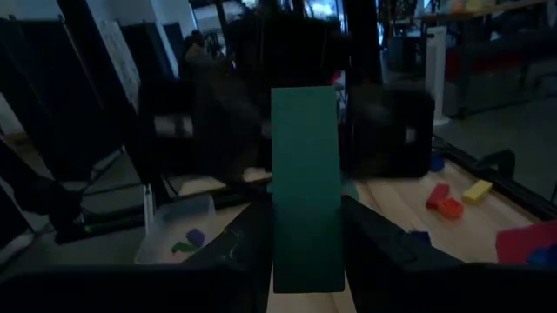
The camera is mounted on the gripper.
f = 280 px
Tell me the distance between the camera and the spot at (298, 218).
Roughly 0.09 m from the viewpoint.

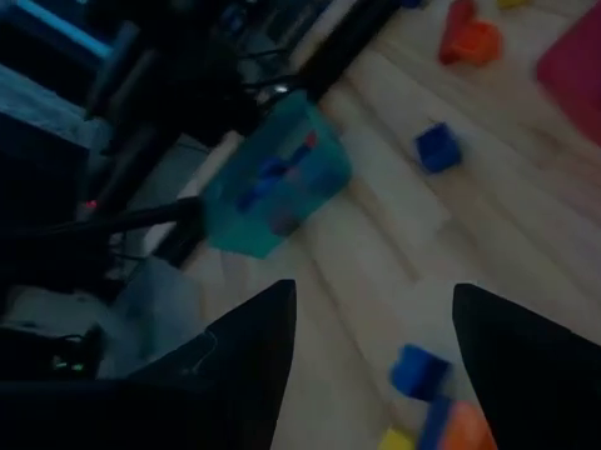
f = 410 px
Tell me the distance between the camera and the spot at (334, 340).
Roughly 0.37 m from the viewpoint.

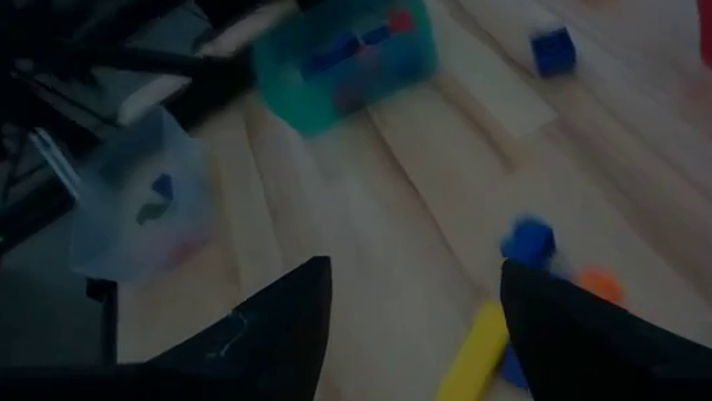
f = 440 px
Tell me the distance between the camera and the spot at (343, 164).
Roughly 0.44 m from the viewpoint.

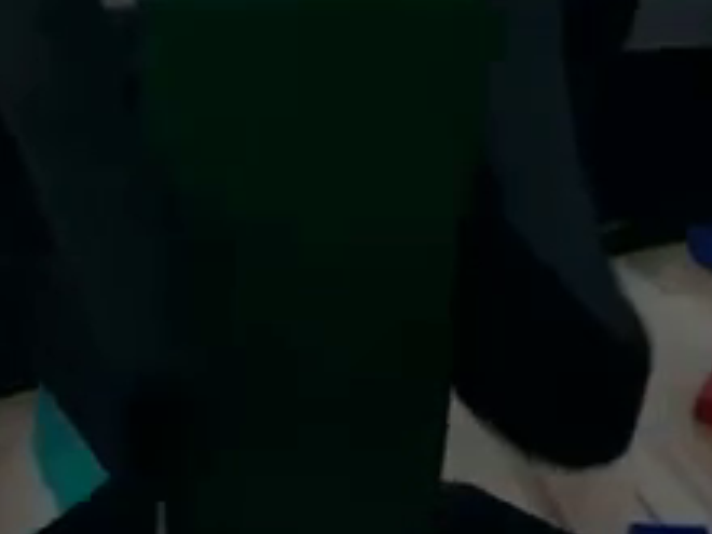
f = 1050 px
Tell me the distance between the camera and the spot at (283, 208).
Roughly 0.08 m from the viewpoint.

